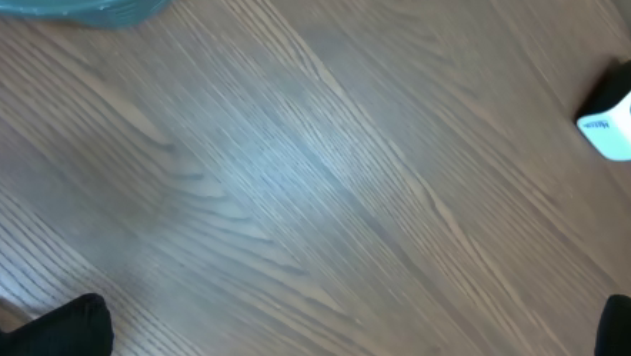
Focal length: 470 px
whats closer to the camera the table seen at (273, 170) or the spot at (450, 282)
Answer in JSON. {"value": "table seen at (273, 170)"}
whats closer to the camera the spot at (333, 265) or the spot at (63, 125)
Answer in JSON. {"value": "spot at (63, 125)"}
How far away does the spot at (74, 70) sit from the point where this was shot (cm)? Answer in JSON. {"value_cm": 40.3}
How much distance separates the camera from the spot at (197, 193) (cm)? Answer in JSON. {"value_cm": 44.1}
